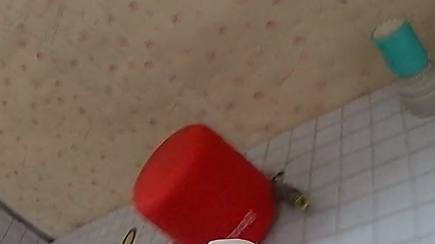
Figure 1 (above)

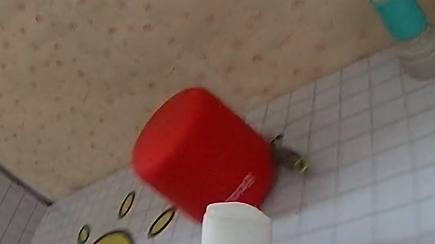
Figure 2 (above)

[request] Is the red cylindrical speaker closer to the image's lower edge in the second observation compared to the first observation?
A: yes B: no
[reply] B
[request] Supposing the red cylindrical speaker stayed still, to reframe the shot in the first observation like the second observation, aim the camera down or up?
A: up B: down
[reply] B
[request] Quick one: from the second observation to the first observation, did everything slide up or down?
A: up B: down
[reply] B
